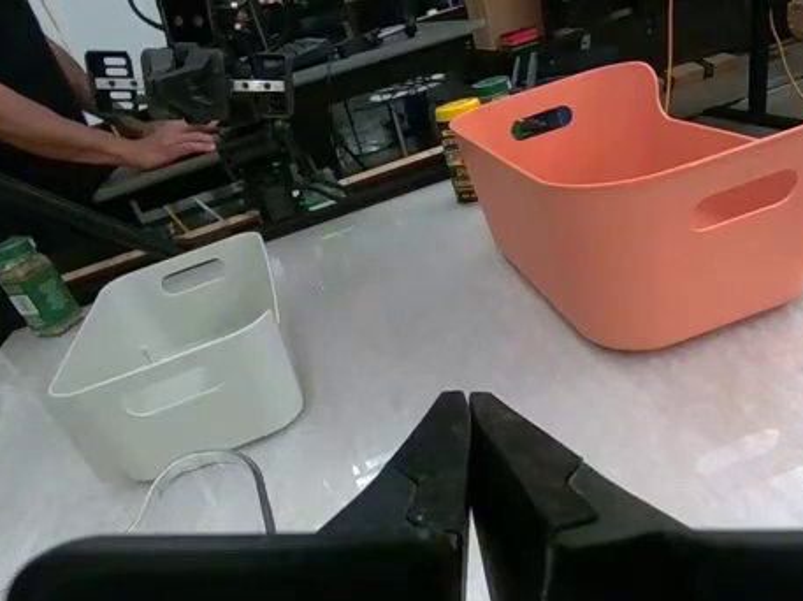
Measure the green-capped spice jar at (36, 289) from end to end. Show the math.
Real size ≈ 11.4 cm
Opposite edges: (4, 241), (64, 331)
Apparent size = √((64 − 4)² + (331 − 241)²) = 108 px
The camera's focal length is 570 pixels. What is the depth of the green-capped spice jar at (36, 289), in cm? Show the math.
Depth = focal length × real size / apparent size = 570 × 11.4 / 108 = 60.2 cm
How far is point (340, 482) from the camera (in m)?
0.330
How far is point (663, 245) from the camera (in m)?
0.298
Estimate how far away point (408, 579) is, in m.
0.035
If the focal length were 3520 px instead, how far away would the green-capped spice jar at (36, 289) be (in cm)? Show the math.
Depth = focal length × real size / apparent size = 3520 × 11.4 / 108 = 371.6 cm
